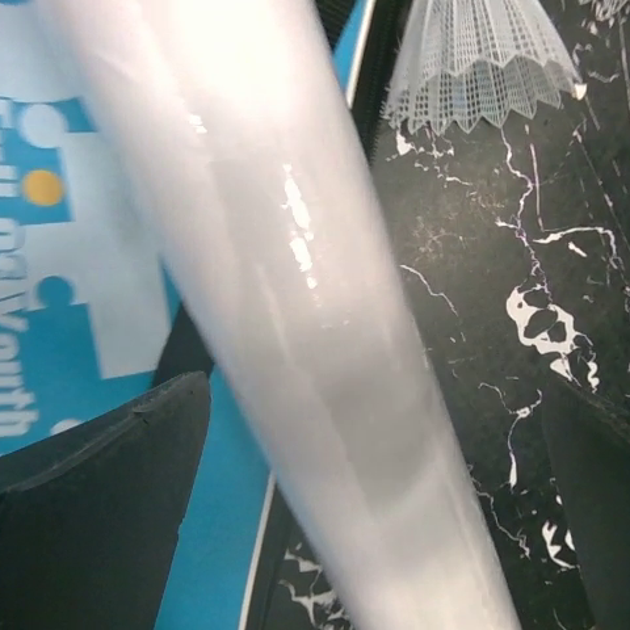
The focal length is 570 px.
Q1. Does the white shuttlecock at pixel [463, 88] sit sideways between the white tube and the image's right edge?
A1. yes

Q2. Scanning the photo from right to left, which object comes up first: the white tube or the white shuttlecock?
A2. the white shuttlecock

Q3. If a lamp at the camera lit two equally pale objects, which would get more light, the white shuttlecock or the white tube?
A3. the white tube

